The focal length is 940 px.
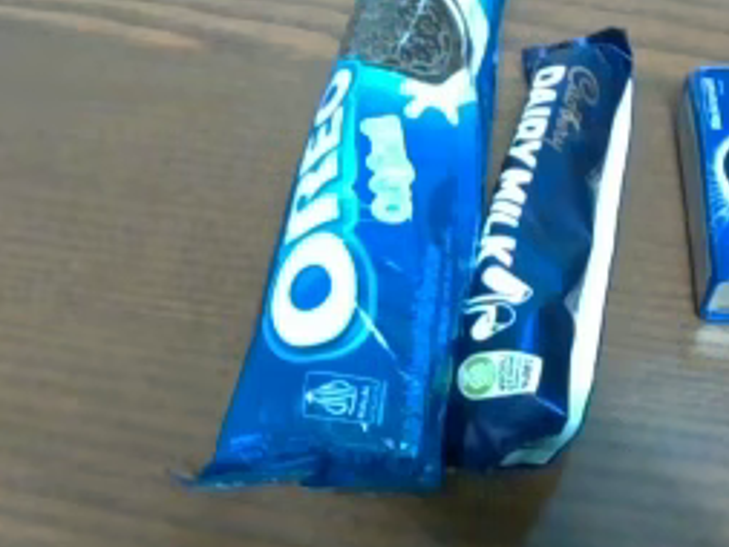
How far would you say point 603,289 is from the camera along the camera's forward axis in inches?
9.40

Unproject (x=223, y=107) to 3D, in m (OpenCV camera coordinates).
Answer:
(-0.043, -0.051, 0.294)

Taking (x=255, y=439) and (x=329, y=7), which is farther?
(x=329, y=7)

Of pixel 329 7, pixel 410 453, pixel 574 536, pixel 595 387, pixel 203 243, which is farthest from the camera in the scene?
pixel 329 7

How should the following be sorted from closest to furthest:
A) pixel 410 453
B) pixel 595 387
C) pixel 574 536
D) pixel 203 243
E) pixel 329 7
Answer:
pixel 410 453
pixel 574 536
pixel 595 387
pixel 203 243
pixel 329 7

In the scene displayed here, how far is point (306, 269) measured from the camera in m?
0.209

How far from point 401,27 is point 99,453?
0.132 metres

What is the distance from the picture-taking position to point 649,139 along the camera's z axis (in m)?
0.281

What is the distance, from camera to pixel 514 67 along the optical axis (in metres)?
0.301

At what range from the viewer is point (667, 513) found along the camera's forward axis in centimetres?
21.0

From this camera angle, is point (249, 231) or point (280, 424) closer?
point (280, 424)

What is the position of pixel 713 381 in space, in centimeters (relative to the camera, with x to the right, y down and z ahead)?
(8.9, 2.7, 23.0)

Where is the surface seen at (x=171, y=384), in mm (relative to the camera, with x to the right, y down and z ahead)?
(-47, 27, 236)

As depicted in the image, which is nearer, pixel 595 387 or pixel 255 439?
pixel 255 439

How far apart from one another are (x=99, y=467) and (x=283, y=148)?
0.108m

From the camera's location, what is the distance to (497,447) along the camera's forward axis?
0.206 m

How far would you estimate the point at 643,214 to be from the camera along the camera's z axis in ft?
0.864

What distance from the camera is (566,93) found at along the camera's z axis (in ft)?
0.835

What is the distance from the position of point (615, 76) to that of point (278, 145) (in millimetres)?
101

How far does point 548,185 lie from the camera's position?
0.785ft

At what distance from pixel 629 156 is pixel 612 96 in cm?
2.3

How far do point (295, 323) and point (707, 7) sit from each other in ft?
0.678

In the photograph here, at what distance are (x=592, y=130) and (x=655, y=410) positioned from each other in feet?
0.258
